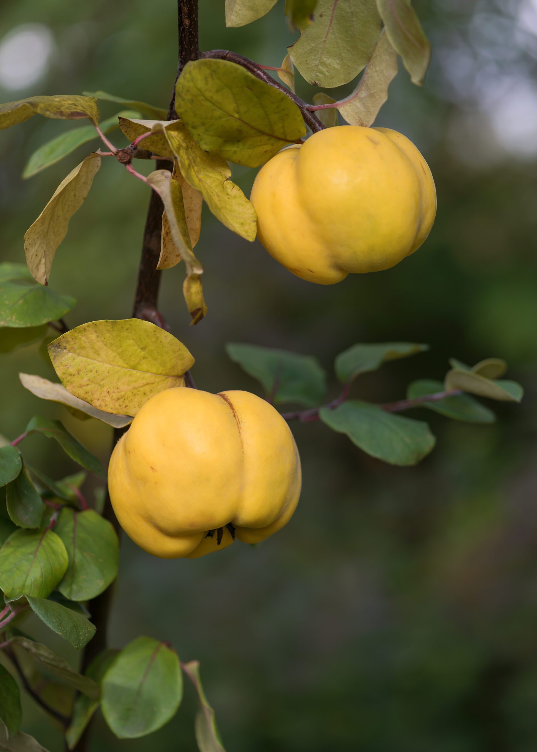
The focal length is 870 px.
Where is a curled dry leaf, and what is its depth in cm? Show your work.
Position in the image: (57, 218)
Edge pixels: (30, 270), (92, 153)
Apparent span = sqrt((92 - 30)^2 + (270 - 153)^2) = 132 px
Physical span ≈ 6.3 cm
Depth = focal length * physical span / apparent span = 870 * 6.3 / 132 = 41.5 cm
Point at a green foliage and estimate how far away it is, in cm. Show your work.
Position in the image: (235, 112)
Edge pixels: (178, 80), (294, 142)
Apparent span = sqrt((294 - 178)^2 + (142 - 80)^2) = 132 px
Physical span ≈ 5.7 cm
Depth = focal length * physical span / apparent span = 870 * 5.7 / 132 = 37.6 cm
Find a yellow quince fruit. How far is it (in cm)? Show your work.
Position in the image: (203, 473)
Edge pixels: (110, 495), (296, 450)
Apparent span = sqrt((296 - 110)^2 + (495 - 450)^2) = 191 px
Physical span ≈ 8.5 cm
Depth = focal length * physical span / apparent span = 870 * 8.5 / 191 = 38.7 cm
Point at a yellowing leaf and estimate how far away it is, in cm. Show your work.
Position in the image: (119, 362)
Edge pixels: (53, 362), (192, 364)
Apparent span = sqrt((192 - 53)^2 + (364 - 362)^2) = 139 px
Physical span ≈ 6.4 cm
Depth = focal length * physical span / apparent span = 870 * 6.4 / 139 = 40.1 cm
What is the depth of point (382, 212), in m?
0.372
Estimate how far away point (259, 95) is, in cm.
37.3
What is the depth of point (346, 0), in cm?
41.2
